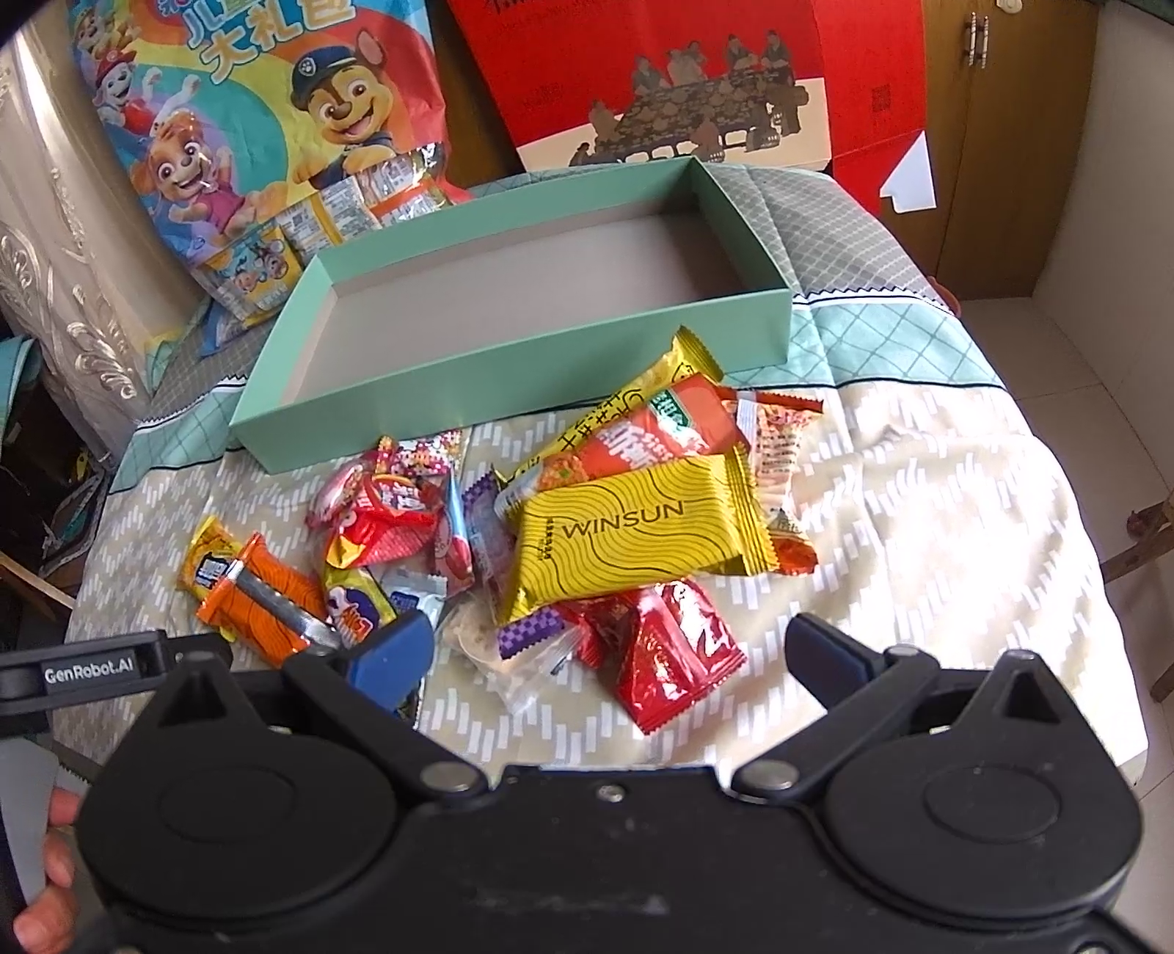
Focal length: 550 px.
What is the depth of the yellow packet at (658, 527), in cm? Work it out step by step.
True size ≈ 10.3 cm
Opposite edges: (516, 556), (758, 508)
Size in the image = √((758 - 516)² + (556 - 508)²) = 247 px
Distance = focal length · true size / size in the image = 550 · 10.3 / 247 = 22.9 cm
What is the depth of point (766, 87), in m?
0.459
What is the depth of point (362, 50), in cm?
36.7
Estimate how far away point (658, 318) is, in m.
0.298
